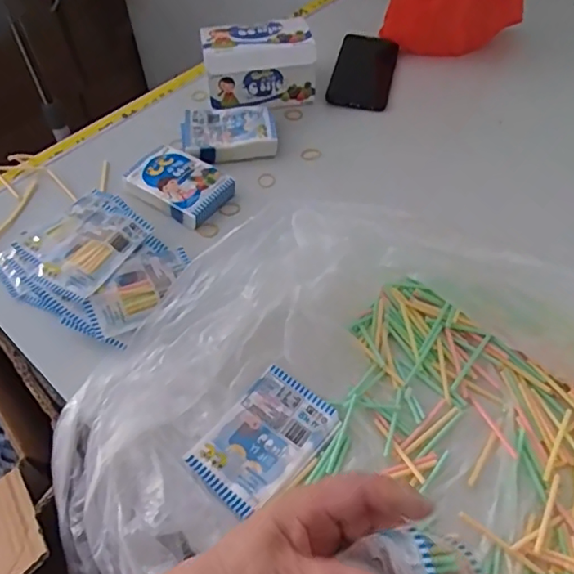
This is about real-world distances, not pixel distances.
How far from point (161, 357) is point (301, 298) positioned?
0.124m

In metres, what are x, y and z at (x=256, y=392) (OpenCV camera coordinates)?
(-0.025, 0.086, 0.451)

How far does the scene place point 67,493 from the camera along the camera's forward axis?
430mm

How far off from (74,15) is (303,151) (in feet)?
2.869

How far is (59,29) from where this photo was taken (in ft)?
3.972

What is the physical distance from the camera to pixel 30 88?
4.085 feet

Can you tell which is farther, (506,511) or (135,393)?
(135,393)

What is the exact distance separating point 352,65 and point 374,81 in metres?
0.044

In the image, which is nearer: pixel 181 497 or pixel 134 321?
pixel 181 497

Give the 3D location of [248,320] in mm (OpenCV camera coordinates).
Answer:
(-32, 27, 456)

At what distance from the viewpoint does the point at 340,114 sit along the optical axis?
2.248 ft

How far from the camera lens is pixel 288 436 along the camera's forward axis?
1.415 ft

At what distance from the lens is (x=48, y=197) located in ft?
1.975

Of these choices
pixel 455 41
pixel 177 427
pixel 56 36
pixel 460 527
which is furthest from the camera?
pixel 56 36

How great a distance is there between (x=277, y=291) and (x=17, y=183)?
0.363 metres

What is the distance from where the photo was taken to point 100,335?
480 millimetres

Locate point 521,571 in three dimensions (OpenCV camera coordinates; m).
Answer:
(0.159, 0.193, 0.374)

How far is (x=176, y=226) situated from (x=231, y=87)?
0.203 metres

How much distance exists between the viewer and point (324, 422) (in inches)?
17.08

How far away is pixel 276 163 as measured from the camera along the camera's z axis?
2.075ft

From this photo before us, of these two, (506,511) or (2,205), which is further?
(2,205)

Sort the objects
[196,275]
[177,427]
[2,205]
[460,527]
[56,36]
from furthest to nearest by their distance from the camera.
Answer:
[56,36] > [2,205] > [196,275] > [177,427] > [460,527]

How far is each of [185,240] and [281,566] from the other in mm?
370
